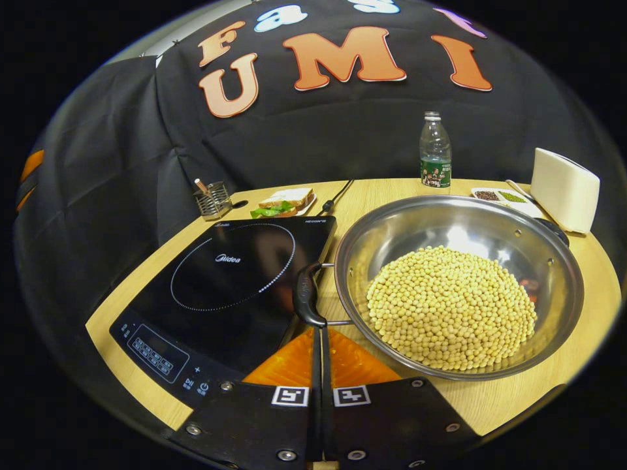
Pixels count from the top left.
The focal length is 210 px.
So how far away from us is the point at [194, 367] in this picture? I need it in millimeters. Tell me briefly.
The camera is 133 mm from the point at [194, 367].
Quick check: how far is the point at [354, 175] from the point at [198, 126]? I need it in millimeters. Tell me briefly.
About 719 mm, straight-line.
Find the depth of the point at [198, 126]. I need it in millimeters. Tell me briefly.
Around 705 mm.
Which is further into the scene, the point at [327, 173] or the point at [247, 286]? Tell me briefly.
The point at [327, 173] is further.
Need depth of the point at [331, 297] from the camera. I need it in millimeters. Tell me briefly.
I'd estimate 251 mm.
